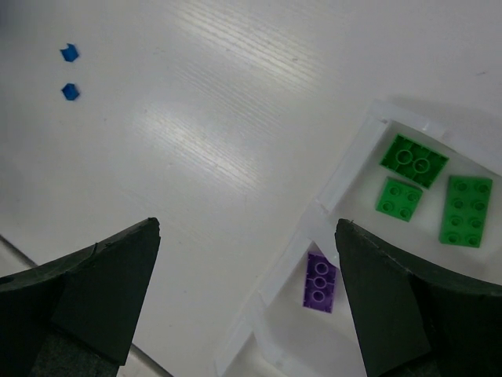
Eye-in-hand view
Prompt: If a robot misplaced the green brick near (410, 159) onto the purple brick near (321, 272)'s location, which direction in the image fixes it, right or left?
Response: right

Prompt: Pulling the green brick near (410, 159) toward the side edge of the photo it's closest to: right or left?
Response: right

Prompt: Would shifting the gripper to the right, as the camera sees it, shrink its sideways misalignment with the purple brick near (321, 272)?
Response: yes

